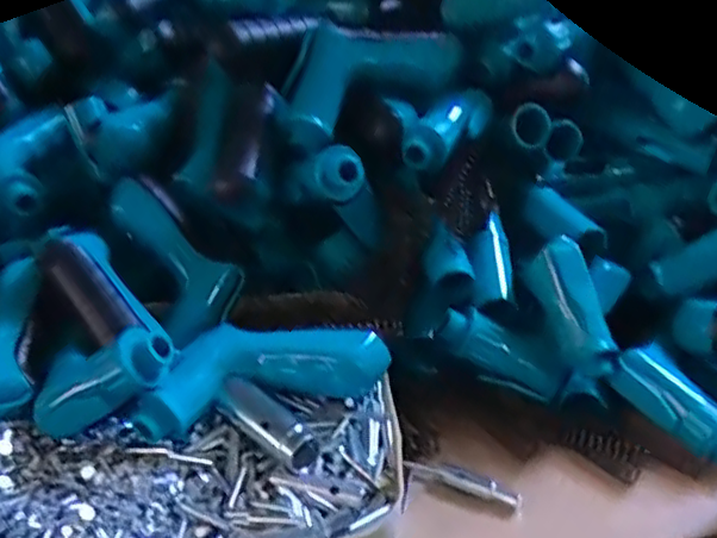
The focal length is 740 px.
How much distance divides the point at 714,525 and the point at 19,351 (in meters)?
0.410

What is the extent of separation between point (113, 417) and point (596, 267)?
32.6cm

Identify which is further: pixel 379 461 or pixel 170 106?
pixel 170 106

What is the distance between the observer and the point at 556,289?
0.458 metres

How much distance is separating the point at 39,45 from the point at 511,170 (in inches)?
14.93

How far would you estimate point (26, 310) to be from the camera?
459 mm

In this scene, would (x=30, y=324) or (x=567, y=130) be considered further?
(x=567, y=130)

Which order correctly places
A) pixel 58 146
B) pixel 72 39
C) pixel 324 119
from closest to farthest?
pixel 324 119 → pixel 58 146 → pixel 72 39

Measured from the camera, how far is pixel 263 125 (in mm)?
500

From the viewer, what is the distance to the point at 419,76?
52.0 cm

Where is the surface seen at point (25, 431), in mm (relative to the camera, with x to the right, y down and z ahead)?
(-192, 94, 424)

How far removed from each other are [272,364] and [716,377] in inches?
11.14

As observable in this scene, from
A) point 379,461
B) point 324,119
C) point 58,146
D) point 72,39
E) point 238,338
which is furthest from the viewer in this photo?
point 72,39

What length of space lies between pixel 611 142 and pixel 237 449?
37.7cm

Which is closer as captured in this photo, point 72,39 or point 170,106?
point 170,106

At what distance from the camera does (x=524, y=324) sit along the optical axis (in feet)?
1.554

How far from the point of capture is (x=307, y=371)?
422 mm

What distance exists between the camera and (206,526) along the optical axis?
368mm

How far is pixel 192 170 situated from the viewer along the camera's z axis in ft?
1.673

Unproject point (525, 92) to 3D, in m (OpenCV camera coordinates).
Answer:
(0.123, -0.130, 0.543)

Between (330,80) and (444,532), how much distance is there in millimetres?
287

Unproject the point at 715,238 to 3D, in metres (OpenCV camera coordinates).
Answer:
(0.238, -0.020, 0.491)

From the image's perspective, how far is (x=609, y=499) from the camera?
417mm
